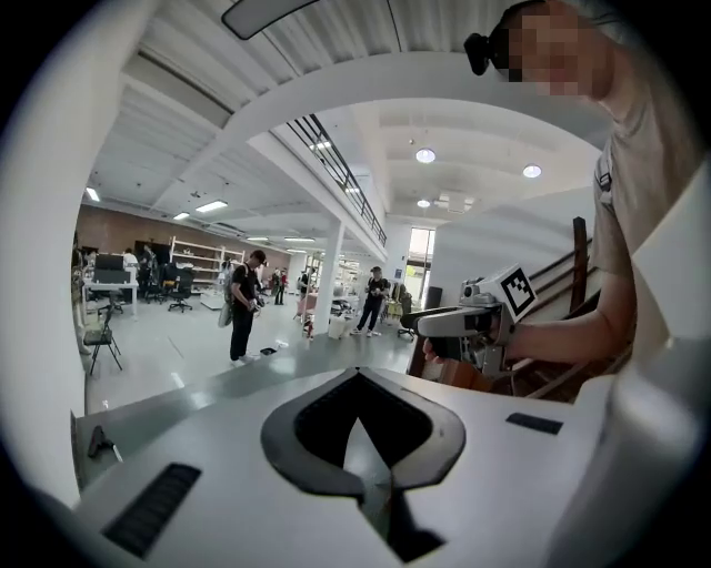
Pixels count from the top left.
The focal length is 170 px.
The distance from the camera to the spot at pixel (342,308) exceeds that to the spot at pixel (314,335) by 1.08 m.
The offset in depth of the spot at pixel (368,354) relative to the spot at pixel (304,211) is -0.44 m.
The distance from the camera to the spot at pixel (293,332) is 3.83 m.
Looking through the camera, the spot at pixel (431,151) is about 3.59 m away.
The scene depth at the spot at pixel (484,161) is 3.96 m.
